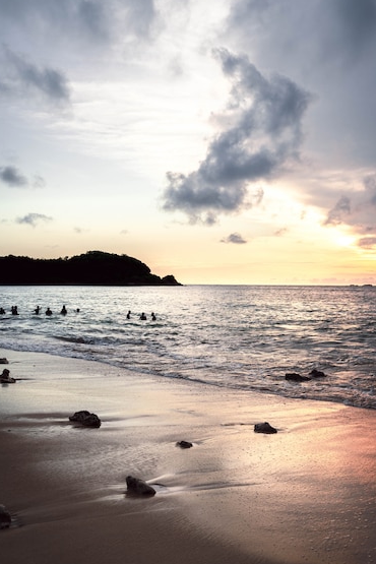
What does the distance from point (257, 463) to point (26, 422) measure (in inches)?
145

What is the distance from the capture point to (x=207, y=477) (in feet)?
15.3

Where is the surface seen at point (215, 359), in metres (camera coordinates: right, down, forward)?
(1.07, 2.98, 16.25)

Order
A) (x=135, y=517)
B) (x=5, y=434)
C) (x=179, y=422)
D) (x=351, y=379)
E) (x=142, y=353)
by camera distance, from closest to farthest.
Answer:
(x=135, y=517)
(x=5, y=434)
(x=179, y=422)
(x=351, y=379)
(x=142, y=353)

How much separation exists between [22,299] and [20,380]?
228 feet

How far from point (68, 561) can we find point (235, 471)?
7.87 feet

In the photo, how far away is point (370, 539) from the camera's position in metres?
3.37

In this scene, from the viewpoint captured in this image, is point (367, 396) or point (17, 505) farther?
point (367, 396)

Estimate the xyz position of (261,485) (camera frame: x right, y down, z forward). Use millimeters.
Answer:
(769, 2126, 4407)

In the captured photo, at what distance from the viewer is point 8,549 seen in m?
3.01

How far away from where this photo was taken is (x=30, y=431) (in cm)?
613

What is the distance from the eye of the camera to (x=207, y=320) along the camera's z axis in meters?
38.1

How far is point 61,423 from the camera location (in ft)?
21.8

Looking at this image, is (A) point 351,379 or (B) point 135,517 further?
(A) point 351,379

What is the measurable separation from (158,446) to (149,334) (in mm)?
20047

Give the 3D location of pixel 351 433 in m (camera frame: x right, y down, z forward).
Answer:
(2.60, 2.42, 6.73)

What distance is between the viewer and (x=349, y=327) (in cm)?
3219

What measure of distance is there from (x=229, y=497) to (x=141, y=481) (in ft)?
2.87

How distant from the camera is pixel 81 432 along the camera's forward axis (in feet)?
20.3

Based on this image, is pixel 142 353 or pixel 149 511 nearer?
pixel 149 511

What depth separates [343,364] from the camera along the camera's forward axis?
15517 mm

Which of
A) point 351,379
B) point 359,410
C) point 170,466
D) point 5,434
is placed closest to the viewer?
point 170,466

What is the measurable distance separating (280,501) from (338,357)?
1450cm
